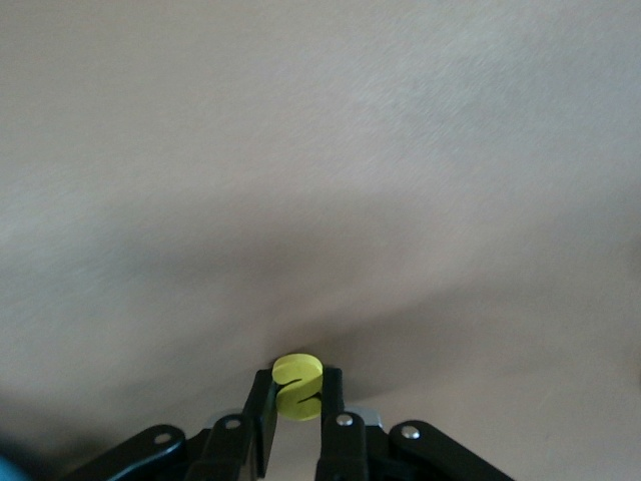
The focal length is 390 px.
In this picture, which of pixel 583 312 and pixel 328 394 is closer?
pixel 328 394

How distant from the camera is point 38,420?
0.526ft

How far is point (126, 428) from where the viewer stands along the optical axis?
0.534 ft

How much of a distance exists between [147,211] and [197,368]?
6.7 centimetres

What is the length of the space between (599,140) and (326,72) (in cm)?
11.0

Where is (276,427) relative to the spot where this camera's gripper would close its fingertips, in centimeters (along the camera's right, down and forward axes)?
(-1.0, 1.6, 0.2)

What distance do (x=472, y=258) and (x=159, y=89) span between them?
0.449 feet

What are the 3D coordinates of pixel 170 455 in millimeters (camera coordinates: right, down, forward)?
(-42, 58, 105)

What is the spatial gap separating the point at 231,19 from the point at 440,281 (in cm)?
12.7

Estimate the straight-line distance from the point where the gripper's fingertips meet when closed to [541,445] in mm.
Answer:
112

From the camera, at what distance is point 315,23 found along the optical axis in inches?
5.54

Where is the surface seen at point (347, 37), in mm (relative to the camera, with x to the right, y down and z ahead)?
(9, -76, 142)

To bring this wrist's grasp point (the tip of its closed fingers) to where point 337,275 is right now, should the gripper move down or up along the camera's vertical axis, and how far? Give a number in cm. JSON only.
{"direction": "up", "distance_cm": 5.0}

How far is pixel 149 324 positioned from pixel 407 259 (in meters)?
0.11

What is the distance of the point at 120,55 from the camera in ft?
0.46

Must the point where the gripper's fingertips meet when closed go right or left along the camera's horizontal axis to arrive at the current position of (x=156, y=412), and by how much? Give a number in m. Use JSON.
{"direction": "left", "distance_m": 0.060}

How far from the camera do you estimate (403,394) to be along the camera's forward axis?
166mm

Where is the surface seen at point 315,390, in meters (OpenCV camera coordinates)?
(-0.003, 0.056, 0.150)

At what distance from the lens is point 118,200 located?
0.485 ft

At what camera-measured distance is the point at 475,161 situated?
151 millimetres

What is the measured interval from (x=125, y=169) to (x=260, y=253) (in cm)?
6.0

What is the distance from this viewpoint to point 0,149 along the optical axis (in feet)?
0.47

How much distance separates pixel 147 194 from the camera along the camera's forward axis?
0.486 ft

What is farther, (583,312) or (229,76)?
(583,312)
